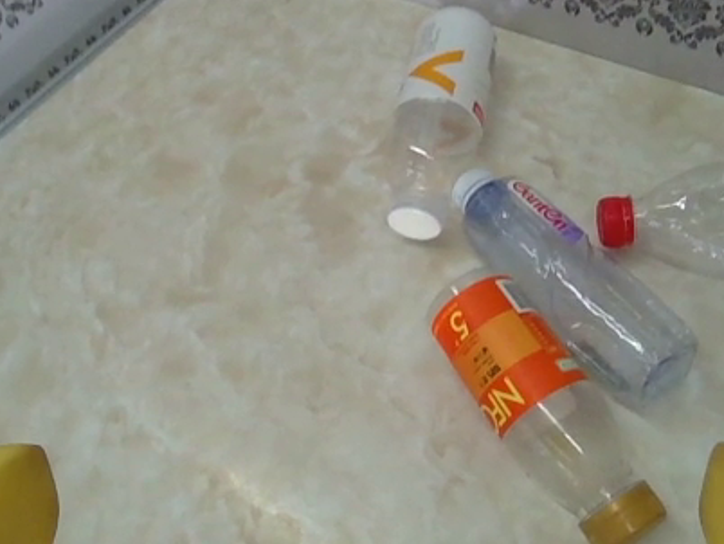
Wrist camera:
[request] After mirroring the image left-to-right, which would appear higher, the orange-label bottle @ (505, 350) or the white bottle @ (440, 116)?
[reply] the white bottle
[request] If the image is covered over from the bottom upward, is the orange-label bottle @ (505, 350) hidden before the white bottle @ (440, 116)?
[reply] yes
